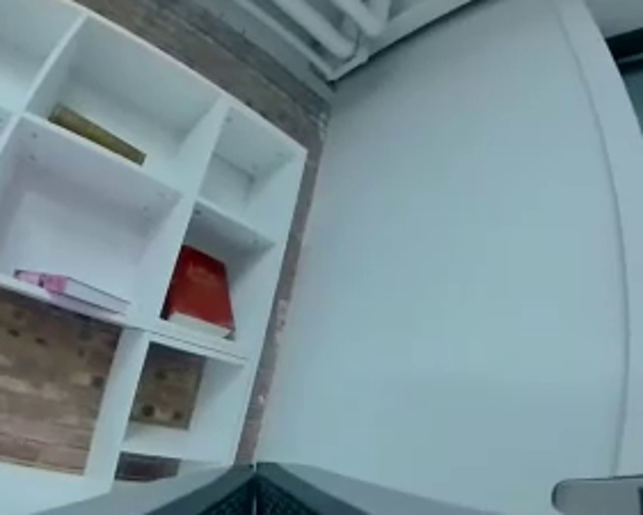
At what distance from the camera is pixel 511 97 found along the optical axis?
1028 mm

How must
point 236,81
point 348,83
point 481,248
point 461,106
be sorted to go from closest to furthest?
point 481,248 → point 461,106 → point 236,81 → point 348,83

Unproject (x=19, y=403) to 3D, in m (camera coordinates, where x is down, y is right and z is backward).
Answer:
(0.369, -0.767, -0.634)

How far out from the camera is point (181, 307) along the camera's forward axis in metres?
0.758

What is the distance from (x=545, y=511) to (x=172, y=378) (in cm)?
103.3

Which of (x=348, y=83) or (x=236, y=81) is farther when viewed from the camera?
(x=348, y=83)

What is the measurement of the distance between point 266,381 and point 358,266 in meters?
0.541

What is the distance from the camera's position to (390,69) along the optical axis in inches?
58.88

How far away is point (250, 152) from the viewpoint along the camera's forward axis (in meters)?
1.073

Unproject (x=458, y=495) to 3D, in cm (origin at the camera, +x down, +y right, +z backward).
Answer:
(54.9, 34.5, -70.1)

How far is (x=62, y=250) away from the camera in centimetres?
72.7

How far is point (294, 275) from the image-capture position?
4.547 ft

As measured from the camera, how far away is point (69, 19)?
621 mm

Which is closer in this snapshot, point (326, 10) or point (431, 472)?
point (431, 472)

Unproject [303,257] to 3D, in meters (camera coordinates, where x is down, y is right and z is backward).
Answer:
(-0.001, -0.073, -1.405)

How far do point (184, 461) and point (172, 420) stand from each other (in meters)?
0.139

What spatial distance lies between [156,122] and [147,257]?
45.9 centimetres

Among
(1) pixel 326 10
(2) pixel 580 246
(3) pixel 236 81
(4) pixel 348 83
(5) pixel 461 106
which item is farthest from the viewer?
(4) pixel 348 83

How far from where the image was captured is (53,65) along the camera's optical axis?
0.568m

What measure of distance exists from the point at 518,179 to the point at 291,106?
998 mm

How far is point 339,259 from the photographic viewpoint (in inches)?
49.93

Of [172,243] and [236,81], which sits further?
[236,81]

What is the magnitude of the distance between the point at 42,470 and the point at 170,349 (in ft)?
1.655
